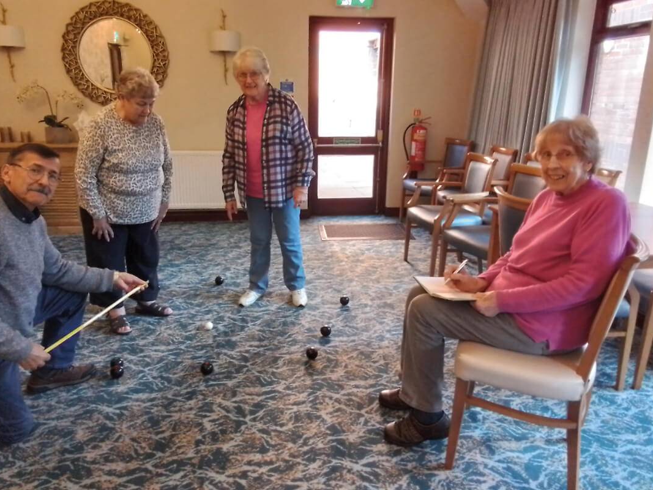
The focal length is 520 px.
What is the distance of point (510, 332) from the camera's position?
1.72 m

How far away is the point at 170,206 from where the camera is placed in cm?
503

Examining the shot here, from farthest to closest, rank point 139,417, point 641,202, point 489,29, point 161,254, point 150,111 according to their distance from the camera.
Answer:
point 489,29, point 161,254, point 641,202, point 150,111, point 139,417

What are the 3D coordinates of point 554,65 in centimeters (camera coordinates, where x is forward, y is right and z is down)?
(393, 170, -134)

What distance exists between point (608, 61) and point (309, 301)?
277 cm

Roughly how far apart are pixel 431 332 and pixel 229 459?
850 mm

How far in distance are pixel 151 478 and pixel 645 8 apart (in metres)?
3.91

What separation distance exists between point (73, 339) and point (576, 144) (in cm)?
213

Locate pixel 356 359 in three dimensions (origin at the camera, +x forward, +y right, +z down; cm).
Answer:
(256, 15, 57)

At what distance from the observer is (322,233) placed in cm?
487

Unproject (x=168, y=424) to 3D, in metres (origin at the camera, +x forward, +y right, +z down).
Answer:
(2.03, -0.62, 0.71)

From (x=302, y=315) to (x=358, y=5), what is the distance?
10.7 feet

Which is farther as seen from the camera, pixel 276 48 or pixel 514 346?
pixel 276 48

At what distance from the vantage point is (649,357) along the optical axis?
2682 mm

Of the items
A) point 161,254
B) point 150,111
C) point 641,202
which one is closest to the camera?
point 150,111

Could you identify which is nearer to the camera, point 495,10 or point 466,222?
point 466,222

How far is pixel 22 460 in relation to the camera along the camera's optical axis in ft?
5.94

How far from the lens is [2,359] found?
1.72 m

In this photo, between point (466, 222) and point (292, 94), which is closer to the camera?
point (466, 222)

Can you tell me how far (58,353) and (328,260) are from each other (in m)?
2.22

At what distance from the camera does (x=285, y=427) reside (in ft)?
6.68

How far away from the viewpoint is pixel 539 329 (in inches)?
66.4

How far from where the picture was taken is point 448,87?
208 inches
